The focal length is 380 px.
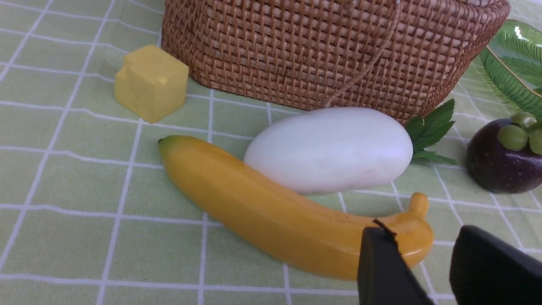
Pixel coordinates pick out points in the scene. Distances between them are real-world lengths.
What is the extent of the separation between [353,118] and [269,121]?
8.3 cm

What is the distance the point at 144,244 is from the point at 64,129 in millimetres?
103

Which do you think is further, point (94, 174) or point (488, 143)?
point (488, 143)

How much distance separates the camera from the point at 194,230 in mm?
234

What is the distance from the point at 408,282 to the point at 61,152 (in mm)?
231

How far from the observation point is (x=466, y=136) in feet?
1.269

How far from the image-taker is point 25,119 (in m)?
0.253

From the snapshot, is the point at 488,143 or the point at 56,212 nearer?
the point at 56,212

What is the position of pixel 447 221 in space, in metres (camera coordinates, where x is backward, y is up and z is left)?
(-0.299, -0.050, -0.135)

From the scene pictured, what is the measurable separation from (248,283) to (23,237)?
4.81 inches

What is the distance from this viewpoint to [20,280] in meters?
0.188

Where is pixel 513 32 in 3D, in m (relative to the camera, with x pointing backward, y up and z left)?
(-0.542, 0.177, -0.339)

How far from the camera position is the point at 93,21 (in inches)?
13.62

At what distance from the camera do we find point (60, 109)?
0.878 feet

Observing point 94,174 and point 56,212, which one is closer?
point 56,212

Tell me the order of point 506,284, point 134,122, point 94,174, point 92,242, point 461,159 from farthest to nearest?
1. point 461,159
2. point 134,122
3. point 94,174
4. point 92,242
5. point 506,284

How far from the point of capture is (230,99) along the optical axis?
327 mm

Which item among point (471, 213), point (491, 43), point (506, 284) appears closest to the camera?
point (506, 284)

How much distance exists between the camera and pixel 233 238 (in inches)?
9.33

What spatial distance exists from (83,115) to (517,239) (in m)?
0.345

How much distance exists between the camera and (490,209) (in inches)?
12.74

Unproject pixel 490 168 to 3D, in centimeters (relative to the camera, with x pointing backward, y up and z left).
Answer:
(-31.7, -0.9, -17.8)

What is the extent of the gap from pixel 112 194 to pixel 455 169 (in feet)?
0.935
